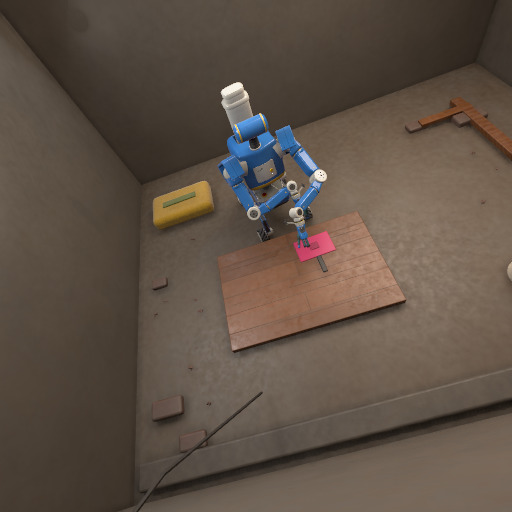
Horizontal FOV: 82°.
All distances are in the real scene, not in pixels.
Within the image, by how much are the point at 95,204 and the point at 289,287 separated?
165.4cm

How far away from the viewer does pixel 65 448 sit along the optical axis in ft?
4.67

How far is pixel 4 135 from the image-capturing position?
5.456 feet

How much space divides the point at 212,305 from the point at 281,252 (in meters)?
0.68

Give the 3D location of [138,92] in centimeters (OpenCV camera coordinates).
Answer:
(-101.5, -141.3, 252.6)

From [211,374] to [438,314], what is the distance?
1527 millimetres

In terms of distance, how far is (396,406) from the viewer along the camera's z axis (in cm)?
160.5

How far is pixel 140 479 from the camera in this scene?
1.74 m

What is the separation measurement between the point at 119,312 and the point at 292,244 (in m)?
1.41

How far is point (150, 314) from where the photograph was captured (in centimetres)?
238.2

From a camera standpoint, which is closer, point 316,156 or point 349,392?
point 349,392

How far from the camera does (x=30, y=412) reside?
1314 millimetres

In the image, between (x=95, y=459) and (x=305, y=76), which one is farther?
(x=305, y=76)

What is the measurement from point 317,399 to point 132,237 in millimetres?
2078

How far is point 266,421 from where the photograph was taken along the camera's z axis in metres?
1.77

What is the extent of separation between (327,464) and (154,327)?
1592 mm

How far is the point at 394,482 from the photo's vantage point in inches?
18.78

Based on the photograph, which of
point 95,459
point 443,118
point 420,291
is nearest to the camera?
point 95,459

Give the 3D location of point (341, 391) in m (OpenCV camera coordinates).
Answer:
(0.513, 0.813, 1.753)

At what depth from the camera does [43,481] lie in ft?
4.18

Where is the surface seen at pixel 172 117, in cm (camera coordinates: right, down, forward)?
(-78.8, -130.8, 276.0)

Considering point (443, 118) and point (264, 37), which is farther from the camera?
point (443, 118)

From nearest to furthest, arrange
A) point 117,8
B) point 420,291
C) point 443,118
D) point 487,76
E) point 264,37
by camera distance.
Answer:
point 420,291
point 117,8
point 264,37
point 443,118
point 487,76
